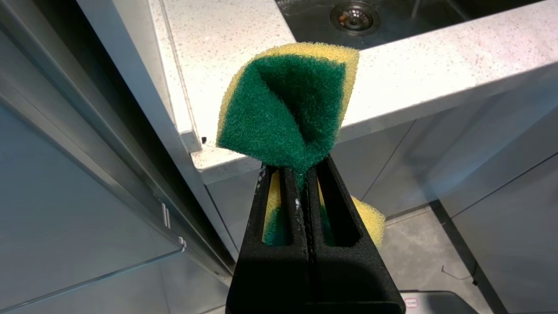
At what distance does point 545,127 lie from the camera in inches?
27.31

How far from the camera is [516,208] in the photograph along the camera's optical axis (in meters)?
0.843

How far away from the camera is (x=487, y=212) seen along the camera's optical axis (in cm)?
94.2

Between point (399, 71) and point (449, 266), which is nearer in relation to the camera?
point (399, 71)

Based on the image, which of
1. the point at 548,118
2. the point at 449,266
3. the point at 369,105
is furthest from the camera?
the point at 449,266

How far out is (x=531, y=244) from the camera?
84.7cm

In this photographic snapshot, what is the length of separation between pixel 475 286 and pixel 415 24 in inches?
35.03

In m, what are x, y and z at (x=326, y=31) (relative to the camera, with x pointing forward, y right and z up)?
(0.765, 0.110, 0.291)

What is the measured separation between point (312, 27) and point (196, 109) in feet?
1.650

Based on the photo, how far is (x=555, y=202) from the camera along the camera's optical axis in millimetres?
741

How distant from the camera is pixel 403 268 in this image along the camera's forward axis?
114.1 cm

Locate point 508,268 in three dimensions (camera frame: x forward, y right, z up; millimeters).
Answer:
(952, 659, -321)

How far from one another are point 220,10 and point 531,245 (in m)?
0.933

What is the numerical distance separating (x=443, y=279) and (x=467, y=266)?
0.322ft

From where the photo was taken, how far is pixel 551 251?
79.9 cm

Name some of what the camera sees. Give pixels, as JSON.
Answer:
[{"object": "green-and-yellow sponge", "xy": [287, 105]}]

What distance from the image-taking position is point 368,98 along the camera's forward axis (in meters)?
0.382

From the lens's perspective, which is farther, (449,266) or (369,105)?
(449,266)
